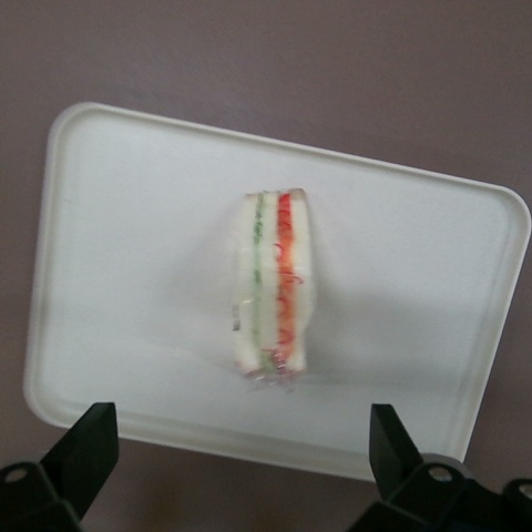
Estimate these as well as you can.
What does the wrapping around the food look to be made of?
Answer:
Clear plastic film
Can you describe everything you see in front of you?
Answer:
A white rectangular tray with rounded corners lies at a slight angle on a brownish surface. Near its middle is a white-bread sandwich in clear wrapping, with a green layer and a red-orange layer showing. Two black gripper fingers reach in from the bottom corners of the view.
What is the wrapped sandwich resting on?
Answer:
The wrapped sandwich is on a white tray.
Along the gripper's own up/down axis, how far is the tray at (132, 277) from the gripper's pointing line?
Answer:
Up: 0.6 in.
what sideways move puts the gripper in line with the tray at (132, 277)?
Answer:
Left: 4.2 in.
So how far away from us is the tray at (132, 277) in this picture?
Answer:
~13.8 in.
